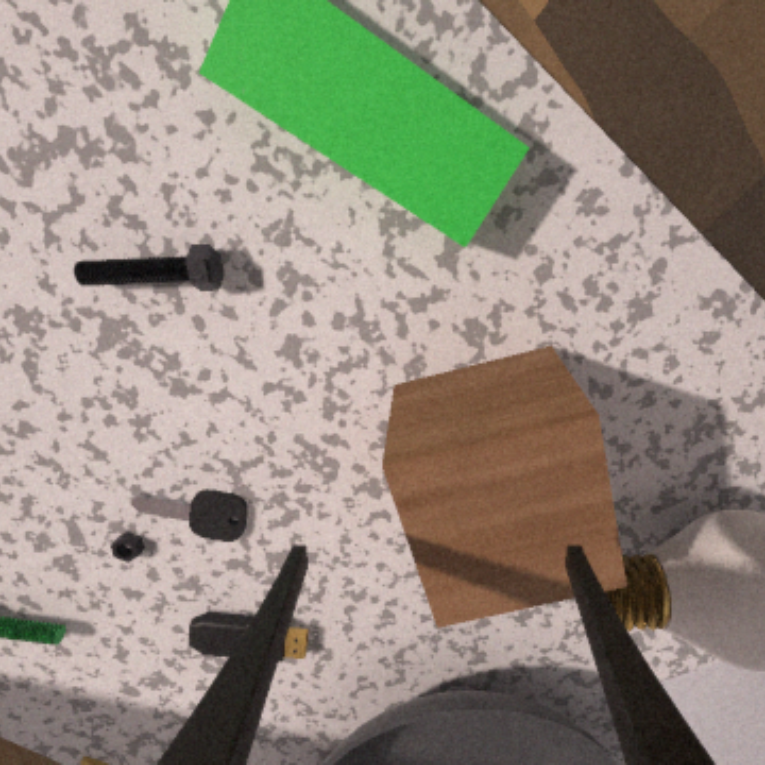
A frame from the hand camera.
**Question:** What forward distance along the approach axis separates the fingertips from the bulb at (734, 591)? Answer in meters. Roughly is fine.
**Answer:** roughly 0.03 meters

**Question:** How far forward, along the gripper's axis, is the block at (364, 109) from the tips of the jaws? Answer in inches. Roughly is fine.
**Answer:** roughly 2 inches

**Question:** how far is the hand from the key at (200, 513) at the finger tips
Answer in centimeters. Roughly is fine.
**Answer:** roughly 12 centimeters

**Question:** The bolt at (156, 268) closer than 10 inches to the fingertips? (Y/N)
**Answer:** Y

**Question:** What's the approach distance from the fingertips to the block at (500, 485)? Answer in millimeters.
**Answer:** roughly 16 millimeters

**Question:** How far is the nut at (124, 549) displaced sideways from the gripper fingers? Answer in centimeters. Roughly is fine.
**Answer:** 12 centimeters to the left

